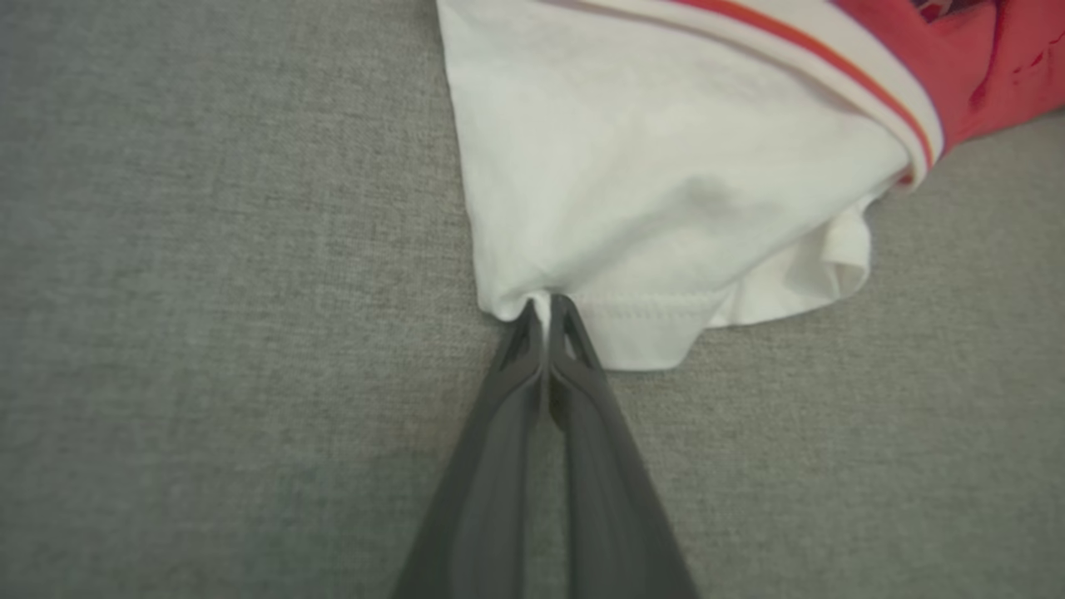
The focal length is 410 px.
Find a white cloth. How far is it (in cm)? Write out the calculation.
Position in the image: (675, 173)
Edges: (461, 157), (869, 248)
Size in the image = √((869 - 461)² + (248 - 157)²) = 418 px
Physical size ≈ 10.3 cm
Distance = focal length · physical size / size in the image = 410 · 10.3 / 418 = 10.1 cm
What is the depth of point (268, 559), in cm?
7.2
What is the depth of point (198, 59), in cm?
9.6
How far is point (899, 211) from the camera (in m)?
0.12
